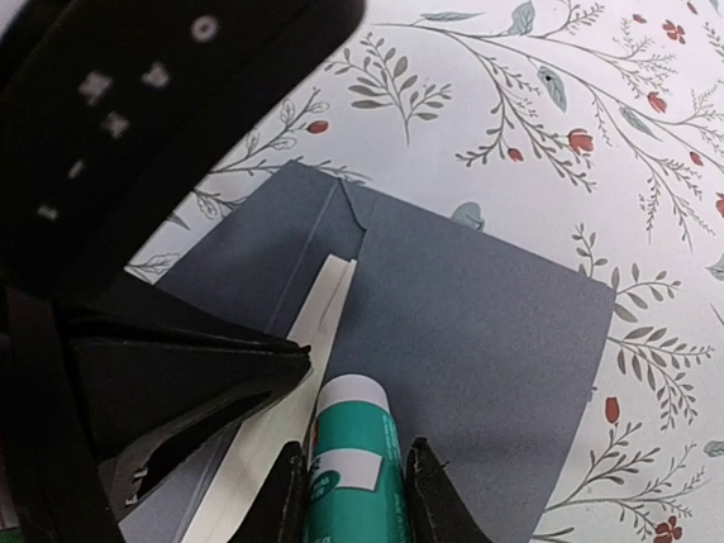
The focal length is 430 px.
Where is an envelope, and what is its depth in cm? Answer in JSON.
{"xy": [480, 336], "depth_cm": 13.4}
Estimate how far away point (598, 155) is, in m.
0.150
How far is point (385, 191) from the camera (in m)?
0.151
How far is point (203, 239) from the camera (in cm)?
14.9
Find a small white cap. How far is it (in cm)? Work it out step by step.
Location: (351, 386)
Opposite edges: (319, 396), (385, 392)
Size in pixels = sqrt((385 - 319)**2 + (396 - 392)**2) = 66 px
True size ~ 1.8 cm
Depth = focal length * true size / size in pixels = 430 * 1.8 / 66 = 11.7 cm
